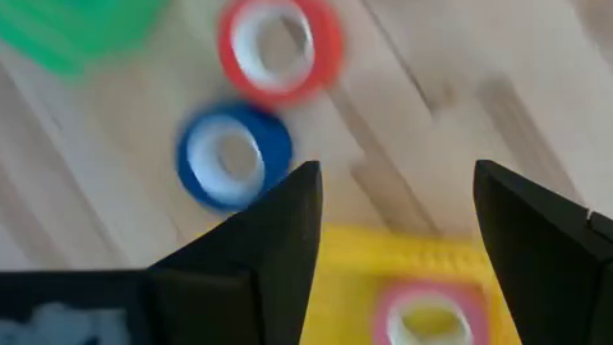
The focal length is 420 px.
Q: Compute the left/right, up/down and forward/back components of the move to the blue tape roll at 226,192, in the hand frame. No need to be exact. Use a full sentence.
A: The displacement from the fingertips to the blue tape roll at 226,192 in the end-effector frame is 0.09 m to the left, 0.06 m down and 0.10 m forward.
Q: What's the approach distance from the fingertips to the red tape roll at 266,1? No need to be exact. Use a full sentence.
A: Looking down the gripper's axis, the fingertips are behind the red tape roll at 266,1 by 0.12 m.
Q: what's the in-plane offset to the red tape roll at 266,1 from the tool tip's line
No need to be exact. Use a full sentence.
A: To aim the arm at the red tape roll at 266,1, jog it 0.06 m to the left and 0.04 m up.
